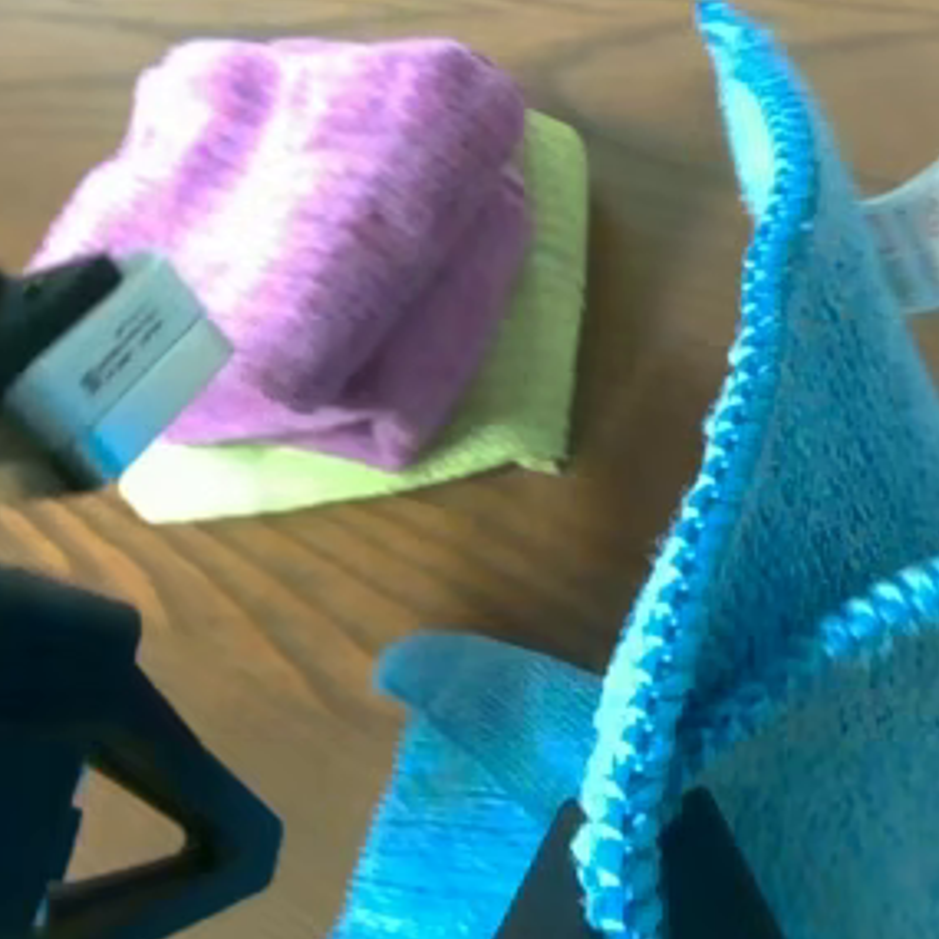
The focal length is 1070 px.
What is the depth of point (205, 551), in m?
0.363
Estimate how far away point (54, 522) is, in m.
0.400
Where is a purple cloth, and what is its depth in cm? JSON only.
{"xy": [311, 176], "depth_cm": 28.2}
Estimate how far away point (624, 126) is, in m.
0.391
